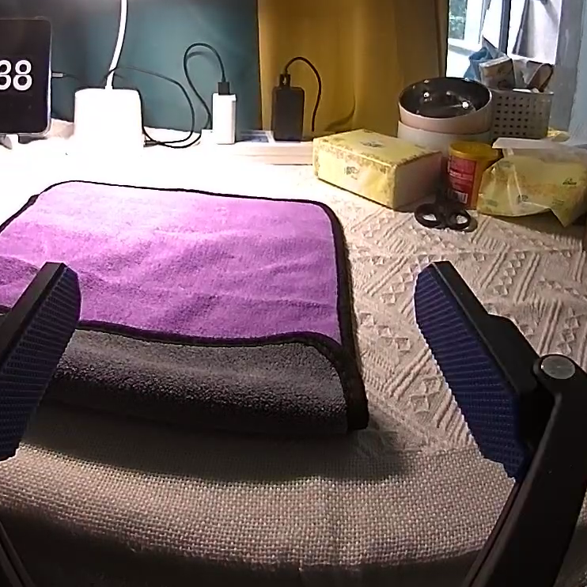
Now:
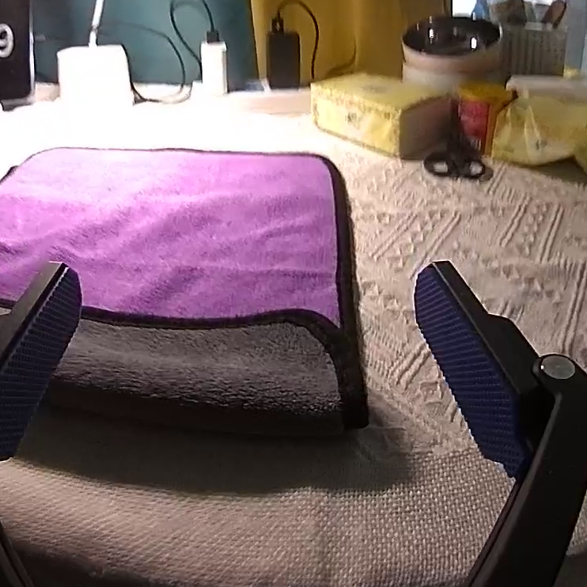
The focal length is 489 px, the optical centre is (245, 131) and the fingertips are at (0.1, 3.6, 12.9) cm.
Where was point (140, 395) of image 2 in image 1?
[175, 397]
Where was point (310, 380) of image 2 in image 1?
[319, 388]
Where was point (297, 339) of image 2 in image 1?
[306, 356]
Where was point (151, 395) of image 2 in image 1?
[186, 396]
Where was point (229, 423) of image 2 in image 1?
[249, 424]
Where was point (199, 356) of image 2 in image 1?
[222, 368]
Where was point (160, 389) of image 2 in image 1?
[193, 392]
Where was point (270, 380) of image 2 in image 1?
[286, 387]
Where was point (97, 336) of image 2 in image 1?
[130, 349]
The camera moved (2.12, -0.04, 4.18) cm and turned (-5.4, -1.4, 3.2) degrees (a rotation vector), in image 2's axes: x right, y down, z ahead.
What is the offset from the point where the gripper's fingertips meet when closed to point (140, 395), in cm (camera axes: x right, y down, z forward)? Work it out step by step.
In image 1: (175, 397)
Lens distortion: too large to triangulate
Depth by eye ≈ 17.6 cm
Right of the camera ≈ -4.3 cm
Down from the camera ≈ 10.8 cm
Offset = (right, down, depth) - fingertips = (-4.3, 10.8, 17.6) - (0.1, 3.6, 12.9) = (-4.4, 7.2, 4.7) cm
If I closed now, would that point be between the fingertips? no
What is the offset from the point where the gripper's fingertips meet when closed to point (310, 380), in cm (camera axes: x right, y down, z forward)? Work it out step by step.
In image 1: (319, 388)
Lens distortion: too large to triangulate
Depth by eye ≈ 18.5 cm
Right of the camera ≈ 2.7 cm
Down from the camera ≈ 10.4 cm
Offset = (right, down, depth) - fingertips = (2.7, 10.4, 18.5) - (0.1, 3.6, 12.9) = (2.6, 6.8, 5.6) cm
If I closed now, would that point be between the fingertips? no
